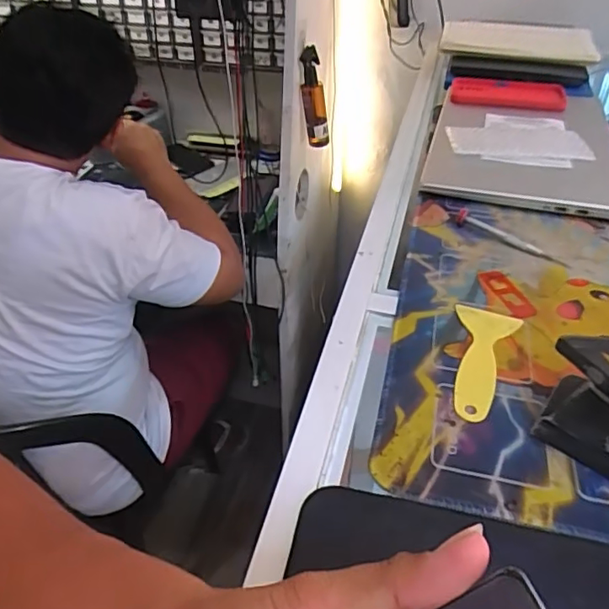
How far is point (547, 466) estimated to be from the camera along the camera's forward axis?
37.3 centimetres

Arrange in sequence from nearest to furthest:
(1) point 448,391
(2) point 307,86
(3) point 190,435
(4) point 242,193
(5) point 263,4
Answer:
(1) point 448,391 → (2) point 307,86 → (5) point 263,4 → (4) point 242,193 → (3) point 190,435

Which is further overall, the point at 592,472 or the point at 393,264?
the point at 393,264

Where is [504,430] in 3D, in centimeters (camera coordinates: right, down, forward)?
(14.3, 8.9, 39.8)

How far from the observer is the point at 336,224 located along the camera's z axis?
1.541 metres

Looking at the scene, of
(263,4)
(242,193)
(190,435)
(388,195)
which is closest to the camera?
(388,195)

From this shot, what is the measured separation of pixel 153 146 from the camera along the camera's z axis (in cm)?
98.1

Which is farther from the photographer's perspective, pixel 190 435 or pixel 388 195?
pixel 190 435

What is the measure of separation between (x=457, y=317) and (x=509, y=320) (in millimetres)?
43

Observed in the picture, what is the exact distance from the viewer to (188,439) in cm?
147.3

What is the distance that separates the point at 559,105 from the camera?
0.811 meters

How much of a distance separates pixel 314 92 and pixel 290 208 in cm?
21.3

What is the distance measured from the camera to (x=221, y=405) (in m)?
1.432

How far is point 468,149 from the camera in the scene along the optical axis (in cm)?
68.3

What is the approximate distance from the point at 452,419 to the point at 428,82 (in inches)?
29.58

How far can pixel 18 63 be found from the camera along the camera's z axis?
659 mm

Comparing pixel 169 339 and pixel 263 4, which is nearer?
pixel 263 4

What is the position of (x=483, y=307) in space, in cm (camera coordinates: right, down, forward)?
(16.1, 0.2, 49.7)

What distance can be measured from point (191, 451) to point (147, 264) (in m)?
0.823

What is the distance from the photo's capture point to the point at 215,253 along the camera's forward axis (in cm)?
91.5

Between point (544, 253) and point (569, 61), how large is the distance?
506 millimetres

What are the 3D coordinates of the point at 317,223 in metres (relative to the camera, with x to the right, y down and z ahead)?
(0.030, -0.192, 1.293)

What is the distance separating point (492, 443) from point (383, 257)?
0.228 meters
